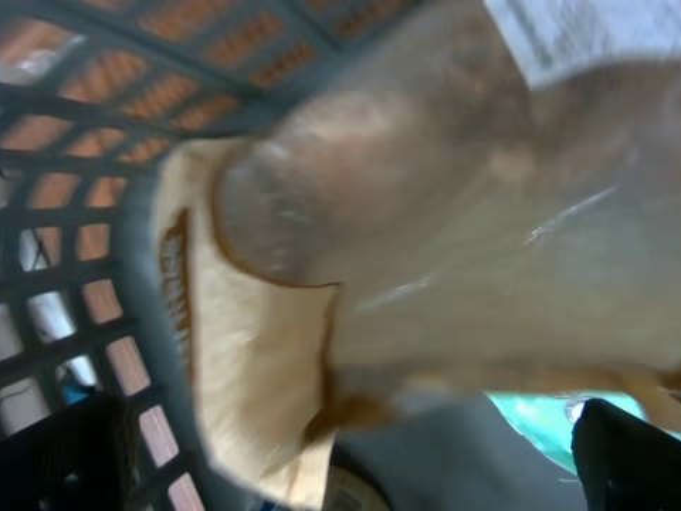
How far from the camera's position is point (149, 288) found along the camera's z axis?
0.750ft

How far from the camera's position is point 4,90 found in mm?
126

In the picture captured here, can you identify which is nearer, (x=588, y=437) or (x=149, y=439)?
(x=588, y=437)

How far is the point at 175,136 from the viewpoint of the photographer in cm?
18.6

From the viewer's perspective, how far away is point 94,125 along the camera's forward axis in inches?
6.23

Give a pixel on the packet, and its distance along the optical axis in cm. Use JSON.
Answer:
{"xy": [464, 242], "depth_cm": 17.7}

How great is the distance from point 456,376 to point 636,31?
0.444 ft

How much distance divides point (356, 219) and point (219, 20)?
0.292 feet

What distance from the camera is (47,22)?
0.108 meters

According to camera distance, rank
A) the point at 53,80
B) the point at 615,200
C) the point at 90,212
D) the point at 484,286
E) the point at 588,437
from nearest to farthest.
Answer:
the point at 588,437 → the point at 53,80 → the point at 615,200 → the point at 484,286 → the point at 90,212

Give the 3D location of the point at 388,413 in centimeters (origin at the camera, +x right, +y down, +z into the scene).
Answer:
(2.1, 6.9, 19.9)

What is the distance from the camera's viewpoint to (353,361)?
0.198m

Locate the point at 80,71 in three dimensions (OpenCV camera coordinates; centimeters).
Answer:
(-7.3, -5.1, 13.0)

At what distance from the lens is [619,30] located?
0.145m

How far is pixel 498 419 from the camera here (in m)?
0.182

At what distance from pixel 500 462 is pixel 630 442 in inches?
4.76

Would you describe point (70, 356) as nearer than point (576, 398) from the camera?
No

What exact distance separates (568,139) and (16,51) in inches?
6.43
